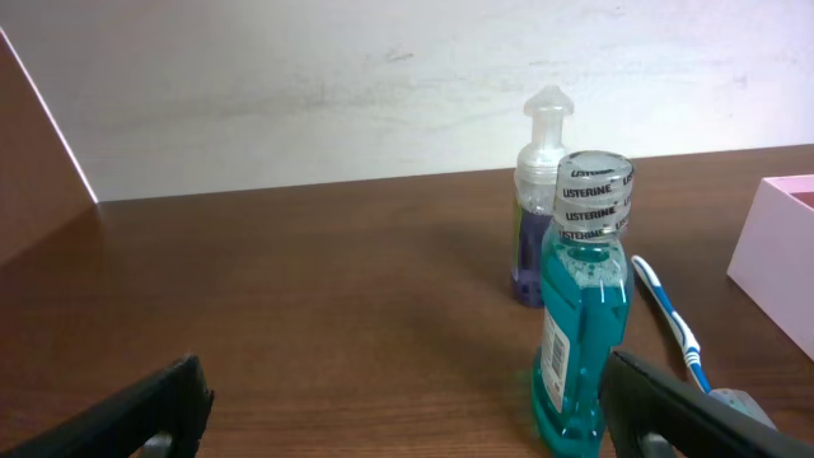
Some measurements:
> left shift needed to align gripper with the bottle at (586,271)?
no
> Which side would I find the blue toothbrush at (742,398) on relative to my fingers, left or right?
right
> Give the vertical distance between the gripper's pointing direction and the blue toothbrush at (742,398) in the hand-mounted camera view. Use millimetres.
down by 130 millimetres
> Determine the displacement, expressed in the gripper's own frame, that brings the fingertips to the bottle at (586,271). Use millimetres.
right by 81 millimetres, down by 26 millimetres and forward by 87 millimetres
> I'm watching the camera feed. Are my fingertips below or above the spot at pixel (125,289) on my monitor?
below
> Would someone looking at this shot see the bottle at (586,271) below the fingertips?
no
